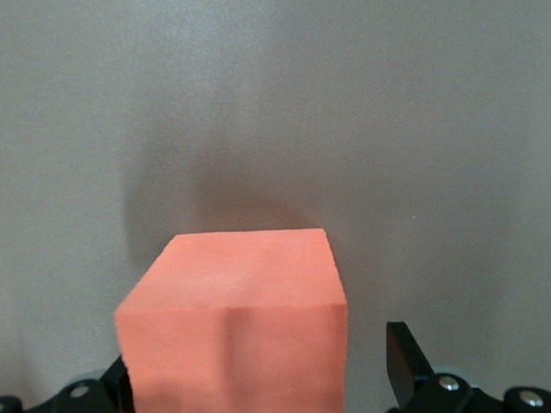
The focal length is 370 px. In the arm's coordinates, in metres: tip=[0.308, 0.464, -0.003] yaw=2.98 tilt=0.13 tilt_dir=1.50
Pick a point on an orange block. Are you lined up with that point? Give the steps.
Orange block: pixel (232, 327)
Where the gripper would land: (277, 327)
Error right in the picture: about -0.009 m
Error up in the picture: about 0.040 m
Picture right, in the arm's axes = (cos(yaw), sin(yaw)) = (cos(2.98), sin(2.98)) = (-0.987, 0.161)
Picture up, in the arm's axes = (-sin(yaw), cos(yaw)) = (-0.161, -0.987)
Move = error right * picture right + error up * picture up = -0.009 * (-0.987, 0.161) + 0.040 * (-0.161, -0.987) = (0.002, -0.041) m
Target = tip + move = (0.308, 0.464) + (0.002, -0.041) = (0.310, 0.423) m
Distance to move = sqrt(0.002^2 + (-0.041)^2) = 0.041 m
Lined up (within 0.02 m)? 0.041 >= 0.02, so no
